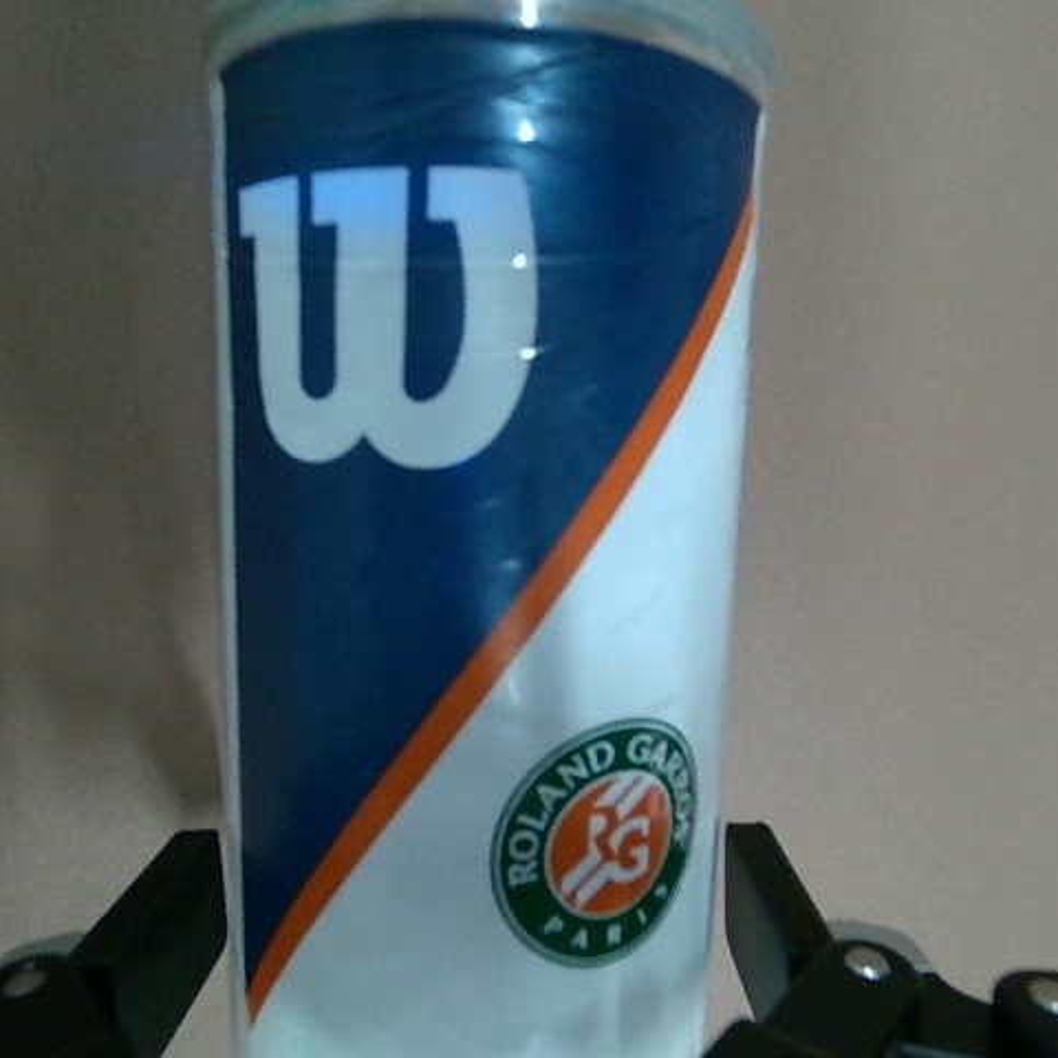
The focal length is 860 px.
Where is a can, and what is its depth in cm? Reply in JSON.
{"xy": [486, 208], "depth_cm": 9.0}
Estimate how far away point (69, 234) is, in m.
0.148
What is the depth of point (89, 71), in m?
0.145
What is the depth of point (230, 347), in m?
0.103
